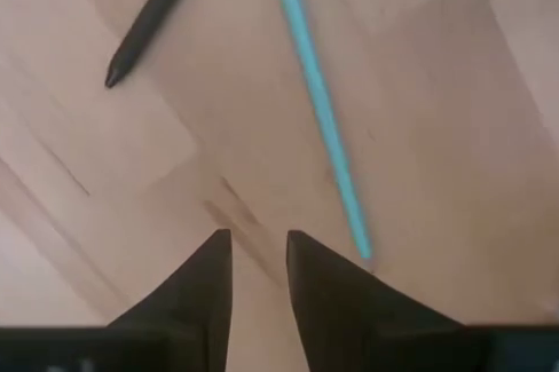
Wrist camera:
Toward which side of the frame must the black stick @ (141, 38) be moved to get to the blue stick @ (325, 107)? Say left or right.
right
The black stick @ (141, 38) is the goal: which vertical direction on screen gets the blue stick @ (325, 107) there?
up
